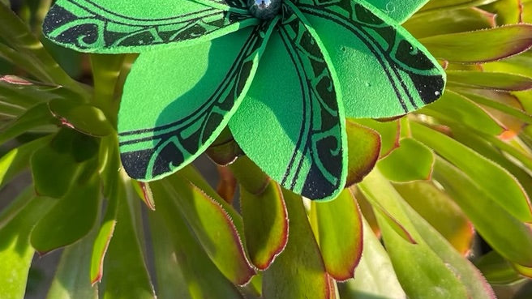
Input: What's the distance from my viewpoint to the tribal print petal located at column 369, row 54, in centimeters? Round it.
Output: 26 cm, roughly.
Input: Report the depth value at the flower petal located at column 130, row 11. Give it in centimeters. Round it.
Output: 26 cm from the camera.
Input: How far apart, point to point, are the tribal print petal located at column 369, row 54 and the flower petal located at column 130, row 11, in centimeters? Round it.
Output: Approximately 5 cm.
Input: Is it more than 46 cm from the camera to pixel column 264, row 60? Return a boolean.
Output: false
